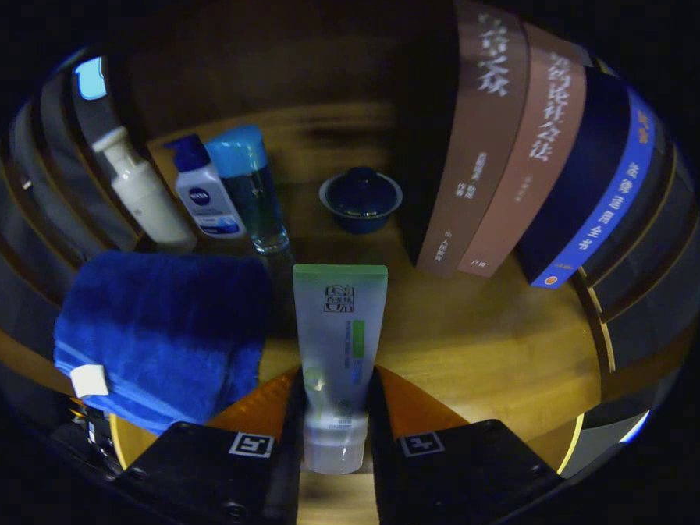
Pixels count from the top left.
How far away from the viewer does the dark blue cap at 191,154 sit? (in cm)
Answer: 16.4 centimetres
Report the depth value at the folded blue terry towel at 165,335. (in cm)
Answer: 12.2 centimetres
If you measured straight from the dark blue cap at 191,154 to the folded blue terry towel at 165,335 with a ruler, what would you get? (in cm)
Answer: 16.3 centimetres
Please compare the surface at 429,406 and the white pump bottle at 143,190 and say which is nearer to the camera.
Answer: The surface at 429,406
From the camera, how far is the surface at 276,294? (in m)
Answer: 0.212 metres
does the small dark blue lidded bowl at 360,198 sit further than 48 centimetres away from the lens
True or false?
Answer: False
